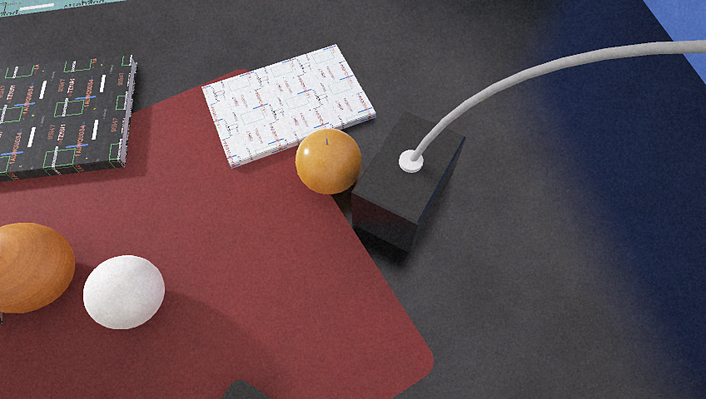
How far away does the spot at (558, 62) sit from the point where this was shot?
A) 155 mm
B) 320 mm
B) 320 mm
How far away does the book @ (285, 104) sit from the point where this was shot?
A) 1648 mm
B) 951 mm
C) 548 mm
C) 548 mm
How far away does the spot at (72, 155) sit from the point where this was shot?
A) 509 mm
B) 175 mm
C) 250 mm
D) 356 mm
A) 509 mm
